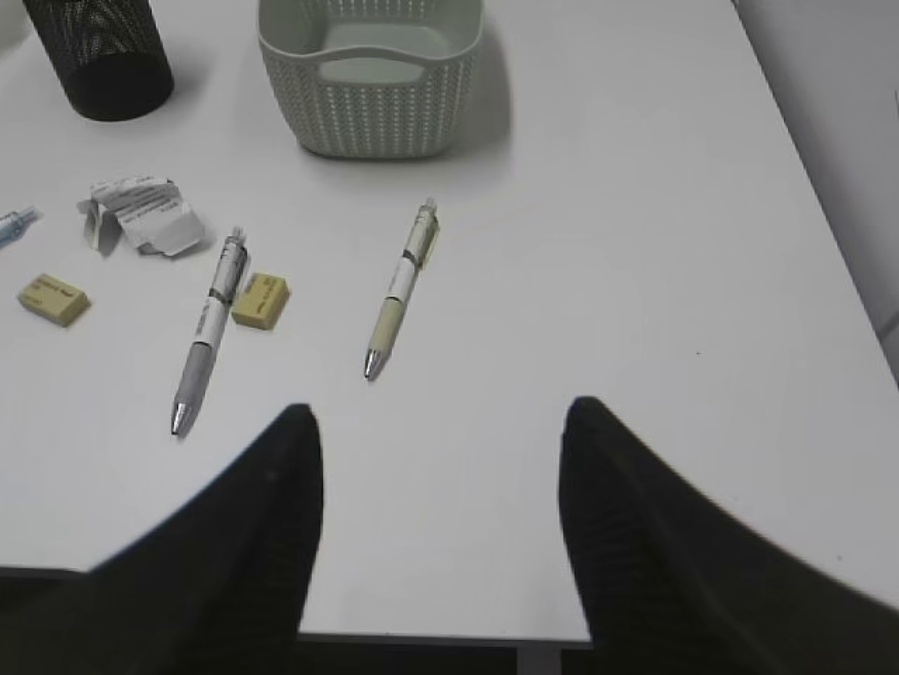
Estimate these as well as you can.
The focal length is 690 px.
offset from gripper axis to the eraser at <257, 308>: 0.104 m to the left, 0.091 m down.
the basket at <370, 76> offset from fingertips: 0.043 m to the left, 0.025 m up, 0.386 m forward.
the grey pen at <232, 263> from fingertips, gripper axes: 0.125 m to the left, 0.075 m down, 0.301 m forward.
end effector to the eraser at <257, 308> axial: 0.268 m.
